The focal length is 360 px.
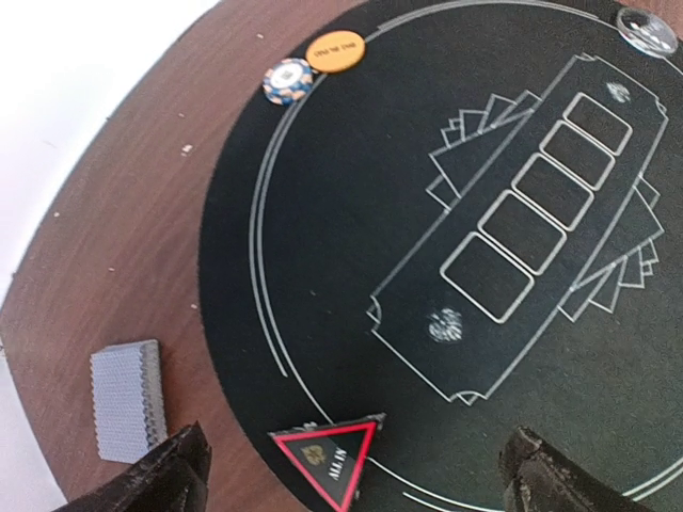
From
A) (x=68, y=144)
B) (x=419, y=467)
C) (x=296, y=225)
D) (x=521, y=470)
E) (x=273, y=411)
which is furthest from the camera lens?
(x=68, y=144)

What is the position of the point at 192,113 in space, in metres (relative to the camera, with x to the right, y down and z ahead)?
(-0.148, -0.144, 0.294)

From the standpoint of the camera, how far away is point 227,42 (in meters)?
0.314

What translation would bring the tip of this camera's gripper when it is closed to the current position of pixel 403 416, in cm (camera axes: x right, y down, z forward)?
(2.8, 2.9, 9.2)

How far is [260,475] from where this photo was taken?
19.8 centimetres

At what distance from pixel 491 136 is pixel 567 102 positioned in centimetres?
6.8

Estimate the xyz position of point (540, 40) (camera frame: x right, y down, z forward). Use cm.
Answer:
(15.2, -18.2, 22.2)

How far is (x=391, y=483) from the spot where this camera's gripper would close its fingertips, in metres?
0.111

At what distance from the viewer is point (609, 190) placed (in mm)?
183

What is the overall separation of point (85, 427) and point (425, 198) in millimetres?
343

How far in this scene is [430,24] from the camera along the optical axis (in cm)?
25.0

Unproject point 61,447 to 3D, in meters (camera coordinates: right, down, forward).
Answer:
(-0.290, 0.181, 0.248)

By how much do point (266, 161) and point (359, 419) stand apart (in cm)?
18.6

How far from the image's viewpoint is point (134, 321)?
0.826 ft

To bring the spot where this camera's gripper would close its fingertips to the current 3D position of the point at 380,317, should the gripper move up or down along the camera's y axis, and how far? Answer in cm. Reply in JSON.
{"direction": "up", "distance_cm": 2.4}

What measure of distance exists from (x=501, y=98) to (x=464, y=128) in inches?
1.53

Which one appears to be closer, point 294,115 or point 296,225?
point 296,225

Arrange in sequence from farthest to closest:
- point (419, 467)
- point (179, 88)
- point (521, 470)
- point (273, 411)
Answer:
point (179, 88), point (273, 411), point (419, 467), point (521, 470)

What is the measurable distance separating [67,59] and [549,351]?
20.88 inches

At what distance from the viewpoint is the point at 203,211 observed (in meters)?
0.256

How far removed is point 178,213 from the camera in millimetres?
265

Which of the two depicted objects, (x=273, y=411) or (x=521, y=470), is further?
(x=273, y=411)

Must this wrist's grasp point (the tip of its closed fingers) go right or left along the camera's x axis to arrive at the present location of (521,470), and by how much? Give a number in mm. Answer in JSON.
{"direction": "right", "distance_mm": 46}

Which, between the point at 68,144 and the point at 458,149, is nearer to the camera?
the point at 458,149

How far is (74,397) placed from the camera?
0.255 metres

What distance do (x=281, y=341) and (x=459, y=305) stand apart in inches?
4.24

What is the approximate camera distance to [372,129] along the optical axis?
0.771 feet
